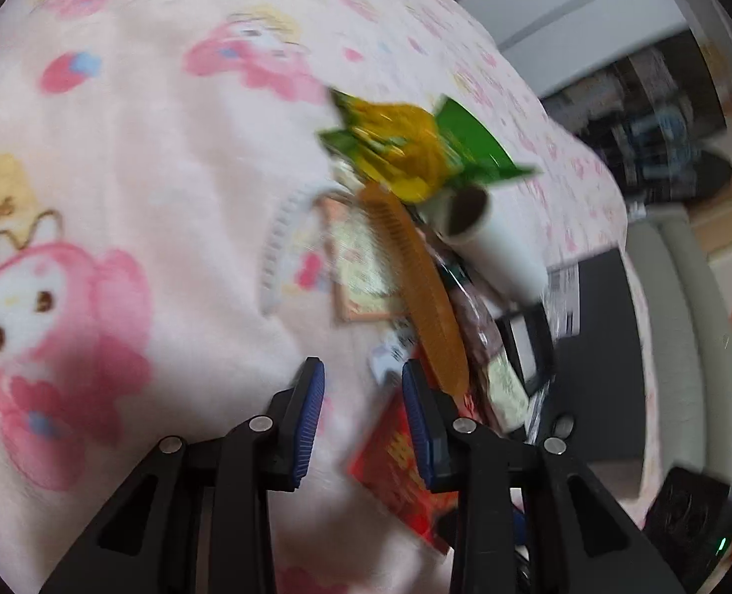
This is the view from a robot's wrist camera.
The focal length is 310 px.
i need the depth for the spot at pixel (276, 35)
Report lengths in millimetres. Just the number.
127
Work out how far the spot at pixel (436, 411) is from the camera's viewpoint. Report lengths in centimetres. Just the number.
8.5
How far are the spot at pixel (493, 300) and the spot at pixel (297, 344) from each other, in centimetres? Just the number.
15.1
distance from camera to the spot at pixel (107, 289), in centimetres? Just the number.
6.4
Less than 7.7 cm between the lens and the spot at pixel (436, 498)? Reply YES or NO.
NO
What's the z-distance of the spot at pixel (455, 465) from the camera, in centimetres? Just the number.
6.7
